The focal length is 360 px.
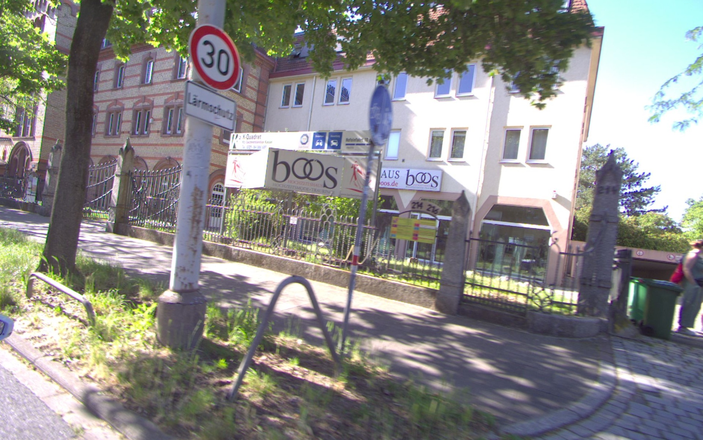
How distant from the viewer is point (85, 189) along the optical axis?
5356mm

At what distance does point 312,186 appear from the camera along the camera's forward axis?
942 cm

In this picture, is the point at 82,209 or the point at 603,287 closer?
the point at 82,209

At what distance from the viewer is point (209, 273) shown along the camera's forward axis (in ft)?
24.5

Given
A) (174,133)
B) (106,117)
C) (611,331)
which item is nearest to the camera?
(611,331)

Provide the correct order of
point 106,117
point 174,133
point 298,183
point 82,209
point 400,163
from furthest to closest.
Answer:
point 106,117, point 174,133, point 400,163, point 298,183, point 82,209

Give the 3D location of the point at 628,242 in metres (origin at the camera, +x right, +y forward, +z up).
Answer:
(20.41, 26.77, -0.93)

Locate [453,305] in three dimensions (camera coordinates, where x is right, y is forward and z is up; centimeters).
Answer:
(173, 619, -124)

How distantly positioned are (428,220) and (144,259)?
6362mm

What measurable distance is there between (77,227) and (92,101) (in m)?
1.81

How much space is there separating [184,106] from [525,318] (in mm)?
5452

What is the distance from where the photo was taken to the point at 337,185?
9.35 meters

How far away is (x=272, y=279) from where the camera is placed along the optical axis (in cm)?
748

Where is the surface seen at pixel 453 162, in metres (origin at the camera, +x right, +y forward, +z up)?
(4.86, 17.43, 3.12)

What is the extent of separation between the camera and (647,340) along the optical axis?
5856 millimetres

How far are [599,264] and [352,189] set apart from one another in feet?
17.9

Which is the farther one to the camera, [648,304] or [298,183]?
[298,183]

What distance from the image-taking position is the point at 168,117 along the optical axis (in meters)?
21.6

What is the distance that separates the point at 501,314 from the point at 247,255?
232 inches

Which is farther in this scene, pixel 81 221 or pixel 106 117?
pixel 106 117

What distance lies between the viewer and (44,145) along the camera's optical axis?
1015 inches

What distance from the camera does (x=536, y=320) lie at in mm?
5586

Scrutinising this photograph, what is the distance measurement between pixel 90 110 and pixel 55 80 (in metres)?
6.14
